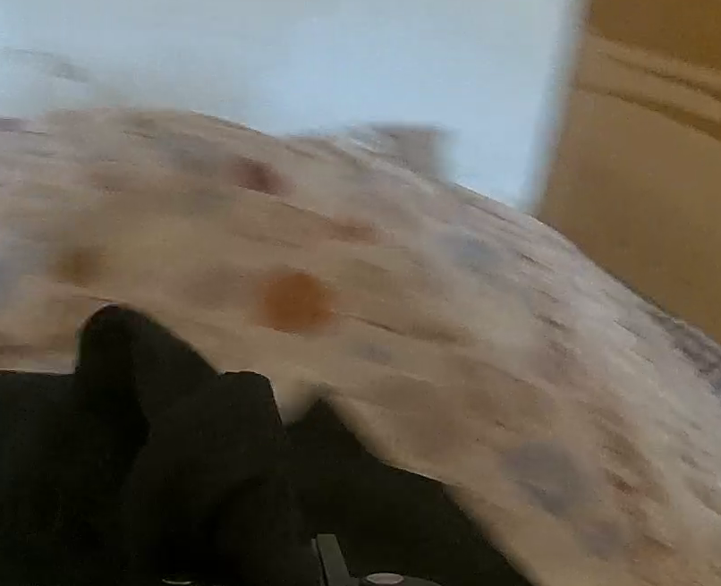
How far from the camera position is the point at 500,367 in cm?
52.3

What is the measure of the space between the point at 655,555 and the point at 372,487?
198mm

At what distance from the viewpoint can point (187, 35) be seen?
4.085ft

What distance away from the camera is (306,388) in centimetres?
42.4

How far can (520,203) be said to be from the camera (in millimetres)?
1610

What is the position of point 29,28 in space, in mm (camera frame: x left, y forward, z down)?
(626, 1136, -547)

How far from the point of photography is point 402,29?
1.365 m

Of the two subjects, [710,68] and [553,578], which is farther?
[710,68]

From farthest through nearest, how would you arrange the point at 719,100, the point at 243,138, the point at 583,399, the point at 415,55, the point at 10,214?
the point at 415,55 → the point at 719,100 → the point at 243,138 → the point at 583,399 → the point at 10,214

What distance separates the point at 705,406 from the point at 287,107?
1.040 m

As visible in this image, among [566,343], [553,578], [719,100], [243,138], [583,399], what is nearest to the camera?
[553,578]

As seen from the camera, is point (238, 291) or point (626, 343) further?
point (626, 343)

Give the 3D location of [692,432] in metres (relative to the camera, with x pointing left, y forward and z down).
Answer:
(-0.282, 0.505, 0.106)

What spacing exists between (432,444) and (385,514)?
106 millimetres

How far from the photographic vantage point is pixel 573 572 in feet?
1.125

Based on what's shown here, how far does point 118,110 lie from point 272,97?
662mm

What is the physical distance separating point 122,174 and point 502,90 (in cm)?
115.2

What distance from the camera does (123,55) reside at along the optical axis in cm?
122.0

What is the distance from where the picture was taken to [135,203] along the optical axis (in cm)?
51.8

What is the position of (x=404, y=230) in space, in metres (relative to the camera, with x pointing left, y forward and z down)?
(-0.043, 0.644, -0.060)

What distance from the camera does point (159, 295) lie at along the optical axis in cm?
48.1

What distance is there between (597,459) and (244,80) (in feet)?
3.623

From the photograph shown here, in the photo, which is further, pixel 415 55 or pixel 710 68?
pixel 415 55
